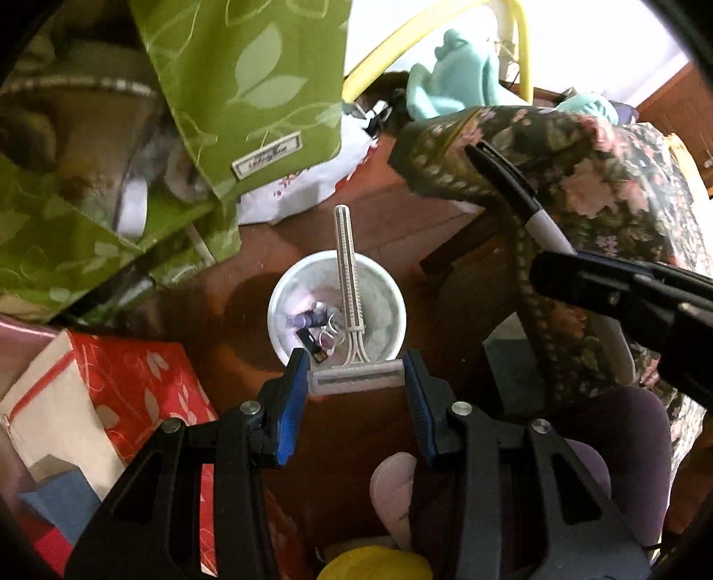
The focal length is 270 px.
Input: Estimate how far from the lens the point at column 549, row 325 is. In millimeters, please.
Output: 281 mm
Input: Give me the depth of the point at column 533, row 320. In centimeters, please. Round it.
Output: 31 cm
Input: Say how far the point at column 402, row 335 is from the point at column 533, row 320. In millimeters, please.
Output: 183 mm
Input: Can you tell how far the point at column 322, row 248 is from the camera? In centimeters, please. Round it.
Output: 58 cm
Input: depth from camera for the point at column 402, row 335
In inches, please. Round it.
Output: 14 in
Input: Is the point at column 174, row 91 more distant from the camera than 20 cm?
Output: no
